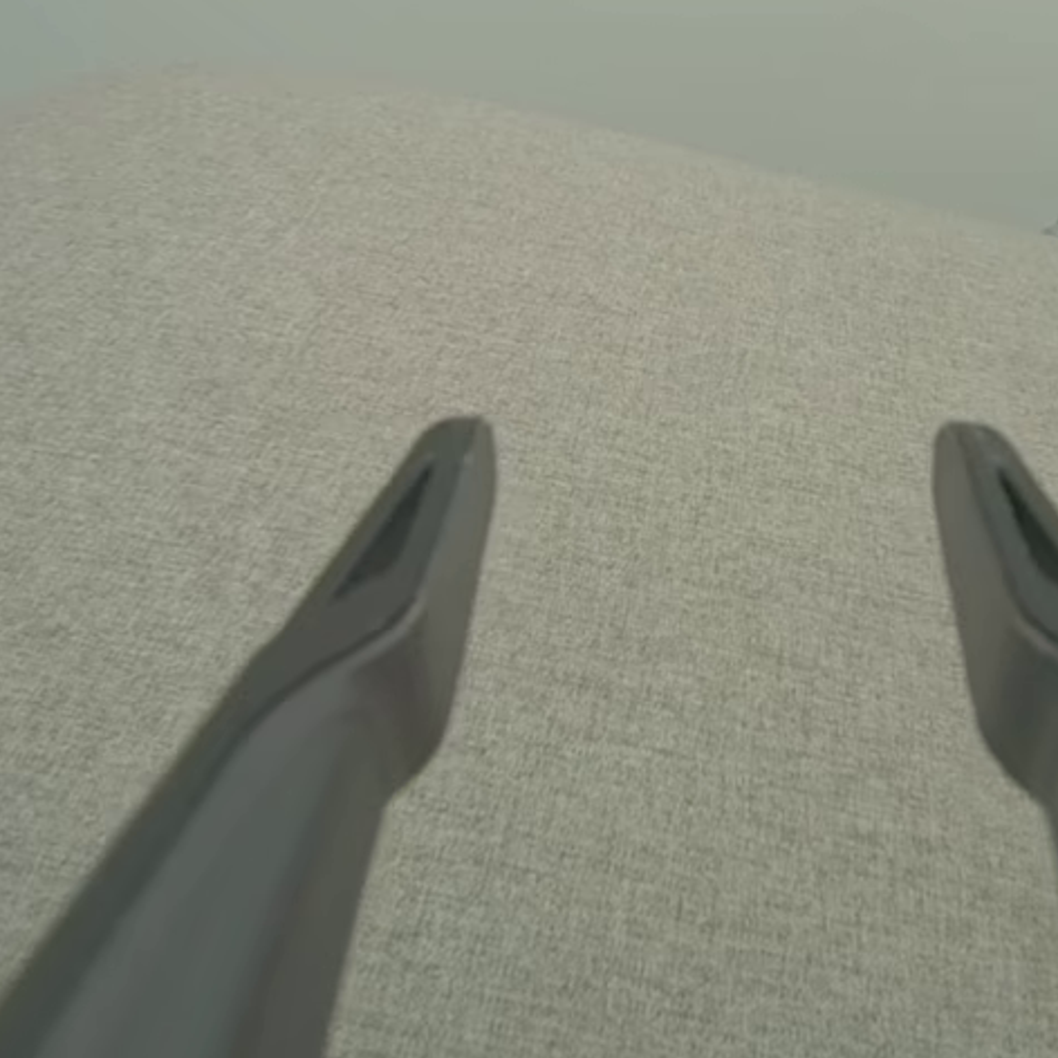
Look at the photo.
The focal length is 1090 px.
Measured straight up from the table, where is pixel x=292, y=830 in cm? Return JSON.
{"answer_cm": 12.9}

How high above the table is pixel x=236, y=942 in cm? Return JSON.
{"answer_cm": 12.9}

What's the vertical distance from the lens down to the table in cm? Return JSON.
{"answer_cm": 19.5}

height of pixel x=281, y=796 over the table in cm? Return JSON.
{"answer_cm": 13.0}

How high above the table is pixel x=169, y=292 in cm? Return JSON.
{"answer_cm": 0.0}

